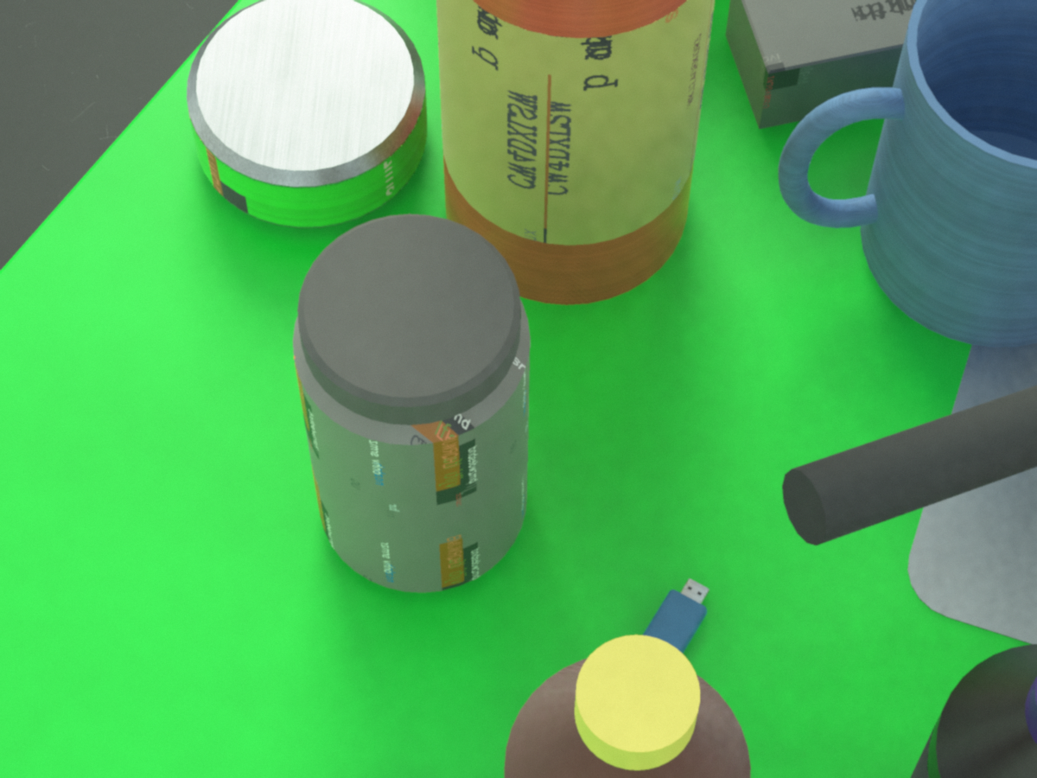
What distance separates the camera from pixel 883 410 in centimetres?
79.9

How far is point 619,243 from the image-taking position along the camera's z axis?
31.06 inches

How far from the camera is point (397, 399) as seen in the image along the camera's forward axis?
0.651 m

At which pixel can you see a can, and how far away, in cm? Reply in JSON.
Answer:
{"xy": [308, 111], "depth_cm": 81.5}

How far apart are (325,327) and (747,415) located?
19.4 cm

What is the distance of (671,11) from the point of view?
2.252 ft

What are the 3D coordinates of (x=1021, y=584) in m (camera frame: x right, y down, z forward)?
(0.167, 0.065, 0.768)

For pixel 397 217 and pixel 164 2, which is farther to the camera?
pixel 164 2

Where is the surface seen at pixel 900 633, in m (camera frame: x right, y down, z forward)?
(0.125, 0.080, 0.760)

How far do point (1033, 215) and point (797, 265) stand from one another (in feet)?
0.365

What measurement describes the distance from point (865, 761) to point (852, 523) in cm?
14.0

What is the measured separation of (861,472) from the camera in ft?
2.060

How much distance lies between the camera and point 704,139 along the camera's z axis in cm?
85.2

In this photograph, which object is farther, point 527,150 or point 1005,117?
point 1005,117

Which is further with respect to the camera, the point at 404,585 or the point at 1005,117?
the point at 1005,117

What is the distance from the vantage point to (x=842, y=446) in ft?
2.600

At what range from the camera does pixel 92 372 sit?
0.805 m

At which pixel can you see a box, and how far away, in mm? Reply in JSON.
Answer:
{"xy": [813, 51], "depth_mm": 827}

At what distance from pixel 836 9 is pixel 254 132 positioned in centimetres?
21.4
